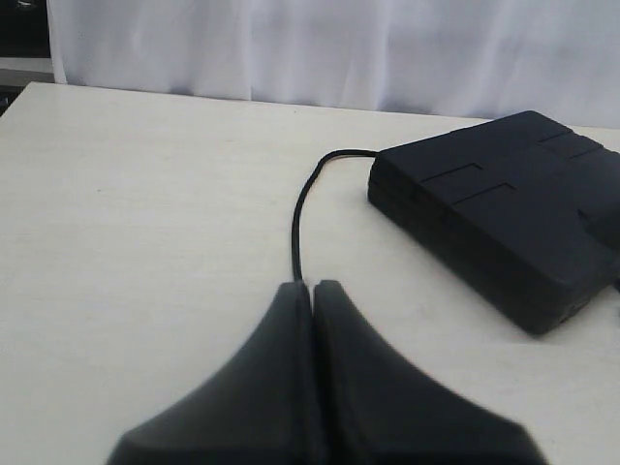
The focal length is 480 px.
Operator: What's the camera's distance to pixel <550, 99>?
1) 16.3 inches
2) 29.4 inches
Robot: 2
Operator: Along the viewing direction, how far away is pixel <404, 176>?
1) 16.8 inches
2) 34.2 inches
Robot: 1
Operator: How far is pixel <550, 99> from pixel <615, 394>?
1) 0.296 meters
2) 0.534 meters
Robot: 2
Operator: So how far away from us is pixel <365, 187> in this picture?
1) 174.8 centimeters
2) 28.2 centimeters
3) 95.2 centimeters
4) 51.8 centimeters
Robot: 4
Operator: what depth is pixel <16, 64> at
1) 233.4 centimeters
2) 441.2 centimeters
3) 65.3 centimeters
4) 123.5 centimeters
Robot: 3
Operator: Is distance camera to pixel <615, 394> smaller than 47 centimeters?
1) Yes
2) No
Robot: 1
